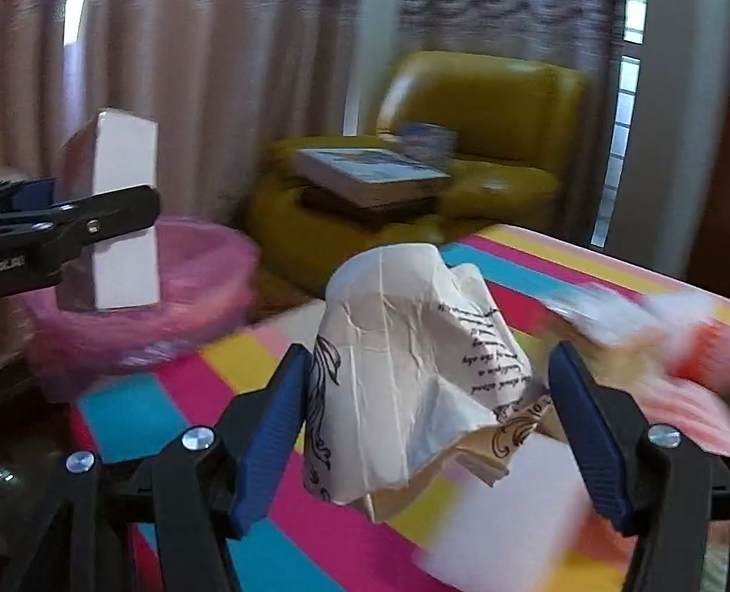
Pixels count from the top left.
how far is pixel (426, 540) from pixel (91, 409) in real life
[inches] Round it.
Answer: About 9 in
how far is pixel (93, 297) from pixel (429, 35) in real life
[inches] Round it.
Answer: About 83 in
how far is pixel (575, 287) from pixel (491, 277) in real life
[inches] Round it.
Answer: About 4 in
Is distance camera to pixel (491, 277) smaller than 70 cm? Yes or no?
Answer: Yes
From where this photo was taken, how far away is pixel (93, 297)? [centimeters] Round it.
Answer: About 17 cm
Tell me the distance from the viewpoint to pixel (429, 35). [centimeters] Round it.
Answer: About 182 cm
